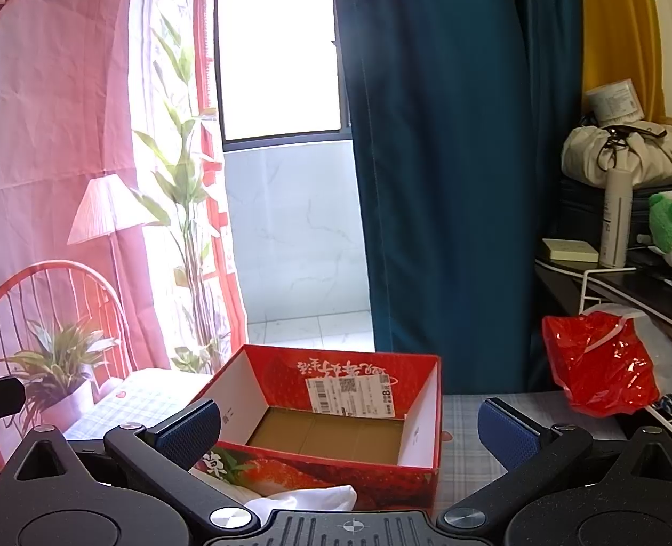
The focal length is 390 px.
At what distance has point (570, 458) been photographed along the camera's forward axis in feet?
0.218

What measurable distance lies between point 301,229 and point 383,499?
6.316ft

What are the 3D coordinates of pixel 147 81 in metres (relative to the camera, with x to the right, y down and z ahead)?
(-0.455, -0.472, 0.812)

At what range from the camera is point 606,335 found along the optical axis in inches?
16.03

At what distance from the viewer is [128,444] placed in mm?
74

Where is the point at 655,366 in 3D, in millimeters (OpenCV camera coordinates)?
(379, 101, 352)

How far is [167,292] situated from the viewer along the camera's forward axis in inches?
37.03

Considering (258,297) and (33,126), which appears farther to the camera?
(258,297)

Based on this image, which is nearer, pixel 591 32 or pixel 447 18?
pixel 447 18

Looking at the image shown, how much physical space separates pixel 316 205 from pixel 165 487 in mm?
2161

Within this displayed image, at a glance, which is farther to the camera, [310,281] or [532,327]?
[310,281]

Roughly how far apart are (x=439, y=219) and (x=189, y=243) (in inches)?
27.44

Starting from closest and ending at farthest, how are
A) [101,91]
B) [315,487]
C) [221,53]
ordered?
[315,487]
[101,91]
[221,53]

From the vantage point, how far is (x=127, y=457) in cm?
6.9

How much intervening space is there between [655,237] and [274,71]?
6.994ft

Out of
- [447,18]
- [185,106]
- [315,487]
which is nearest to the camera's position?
[315,487]

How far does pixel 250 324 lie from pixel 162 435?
2.267 m

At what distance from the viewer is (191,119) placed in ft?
3.288

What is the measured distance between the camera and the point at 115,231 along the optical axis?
0.760 m

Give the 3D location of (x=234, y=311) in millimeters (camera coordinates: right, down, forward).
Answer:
(-323, 119, 1238)

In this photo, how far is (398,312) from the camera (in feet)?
2.203

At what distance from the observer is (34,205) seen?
54.7cm

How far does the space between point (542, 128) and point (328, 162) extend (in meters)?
1.598
